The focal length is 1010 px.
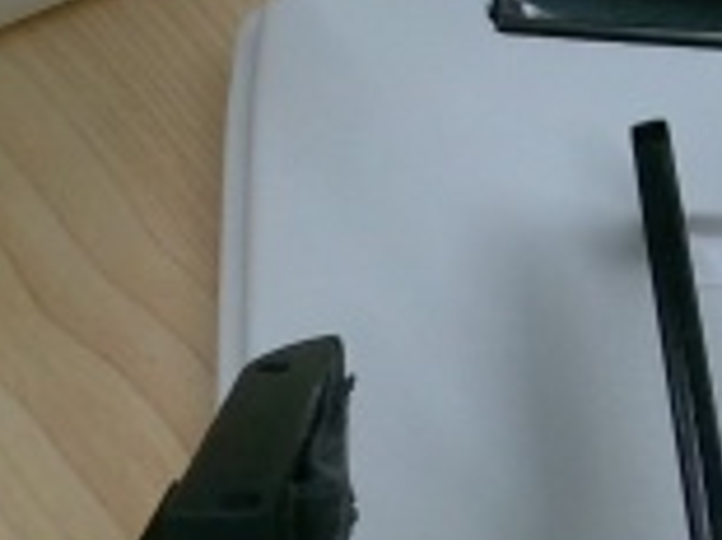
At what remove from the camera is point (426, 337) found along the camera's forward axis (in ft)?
0.629

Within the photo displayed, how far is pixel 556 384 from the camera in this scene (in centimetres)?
19.0

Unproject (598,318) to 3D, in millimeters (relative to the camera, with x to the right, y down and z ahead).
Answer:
(47, 10, 198)

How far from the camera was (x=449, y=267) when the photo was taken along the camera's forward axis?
0.653 ft

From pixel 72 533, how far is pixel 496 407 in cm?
8.5

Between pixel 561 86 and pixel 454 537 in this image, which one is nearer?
pixel 454 537

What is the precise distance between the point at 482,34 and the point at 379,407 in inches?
3.50

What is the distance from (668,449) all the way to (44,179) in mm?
144

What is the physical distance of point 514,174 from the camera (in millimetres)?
210

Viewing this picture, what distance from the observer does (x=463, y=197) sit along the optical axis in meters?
0.206

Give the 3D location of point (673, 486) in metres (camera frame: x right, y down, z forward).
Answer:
(0.059, 0.041, 0.184)

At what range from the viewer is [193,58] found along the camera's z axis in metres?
0.247

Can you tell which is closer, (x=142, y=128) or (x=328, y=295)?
(x=328, y=295)

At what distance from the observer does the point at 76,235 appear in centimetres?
22.3

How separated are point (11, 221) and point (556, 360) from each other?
0.389 feet

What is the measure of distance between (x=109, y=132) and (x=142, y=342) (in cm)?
5.1

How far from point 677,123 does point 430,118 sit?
0.182ft

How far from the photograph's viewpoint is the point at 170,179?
23.2 cm

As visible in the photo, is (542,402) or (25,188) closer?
(542,402)

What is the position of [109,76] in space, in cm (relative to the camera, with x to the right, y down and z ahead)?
(-5.7, -4.4, 24.2)

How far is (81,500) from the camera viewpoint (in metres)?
0.199
